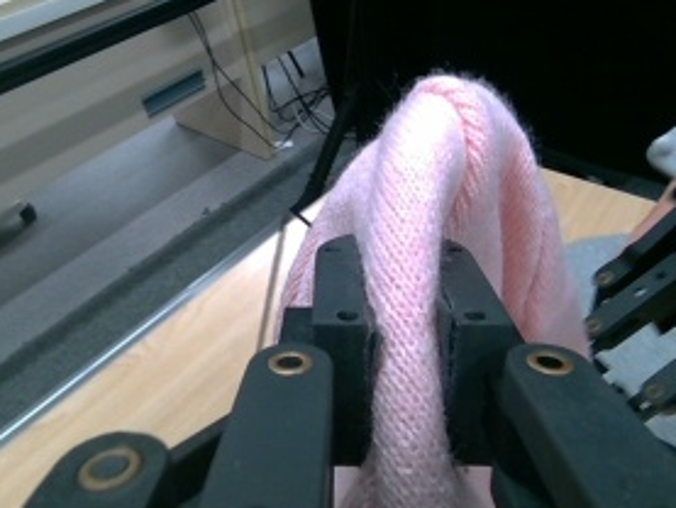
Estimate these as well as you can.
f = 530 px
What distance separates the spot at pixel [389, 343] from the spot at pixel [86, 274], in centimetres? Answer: approx. 162.4 centimetres
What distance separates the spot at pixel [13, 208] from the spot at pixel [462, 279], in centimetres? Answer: approx. 195.4 centimetres
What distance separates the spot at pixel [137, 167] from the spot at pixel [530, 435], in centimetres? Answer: approx. 204.6 centimetres
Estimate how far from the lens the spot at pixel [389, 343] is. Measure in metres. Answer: approx. 0.086 metres
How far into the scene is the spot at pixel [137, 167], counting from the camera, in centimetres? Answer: approx. 193.2 centimetres
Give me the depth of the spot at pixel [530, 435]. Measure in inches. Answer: approx. 2.5 inches
